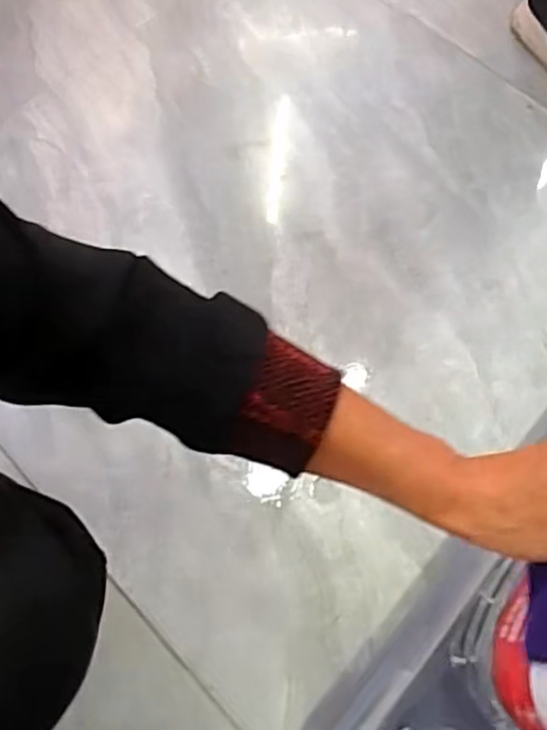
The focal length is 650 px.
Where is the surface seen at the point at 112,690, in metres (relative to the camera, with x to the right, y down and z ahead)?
(-0.143, 0.276, 0.628)

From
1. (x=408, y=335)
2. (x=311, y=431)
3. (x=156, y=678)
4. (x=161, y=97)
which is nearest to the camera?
(x=311, y=431)

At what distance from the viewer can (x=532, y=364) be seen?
29.35 inches

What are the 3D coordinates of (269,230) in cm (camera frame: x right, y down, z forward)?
(-0.6, -16.8, 77.0)

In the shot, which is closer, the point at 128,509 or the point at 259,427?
the point at 259,427

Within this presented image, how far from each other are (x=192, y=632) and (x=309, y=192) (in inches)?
19.45

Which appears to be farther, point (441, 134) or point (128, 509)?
point (441, 134)

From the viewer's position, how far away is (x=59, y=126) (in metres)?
0.776

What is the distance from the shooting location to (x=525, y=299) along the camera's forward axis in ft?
2.512

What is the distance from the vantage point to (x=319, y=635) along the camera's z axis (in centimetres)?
64.4

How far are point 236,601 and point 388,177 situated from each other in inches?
20.25

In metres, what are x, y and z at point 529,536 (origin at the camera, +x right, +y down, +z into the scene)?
(0.128, 0.082, 0.350)

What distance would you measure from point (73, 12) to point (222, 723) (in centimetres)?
88.7

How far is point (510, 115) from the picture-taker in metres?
0.855

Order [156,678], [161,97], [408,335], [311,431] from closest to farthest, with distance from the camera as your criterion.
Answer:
[311,431], [156,678], [408,335], [161,97]

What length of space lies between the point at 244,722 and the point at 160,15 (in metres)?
0.870

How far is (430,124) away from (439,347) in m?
0.311

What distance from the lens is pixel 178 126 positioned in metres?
0.806

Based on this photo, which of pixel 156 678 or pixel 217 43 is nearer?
pixel 156 678

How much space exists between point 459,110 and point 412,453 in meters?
0.648

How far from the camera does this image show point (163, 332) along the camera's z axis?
331mm

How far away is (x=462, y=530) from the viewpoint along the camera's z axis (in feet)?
1.188

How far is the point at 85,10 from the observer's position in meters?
0.871
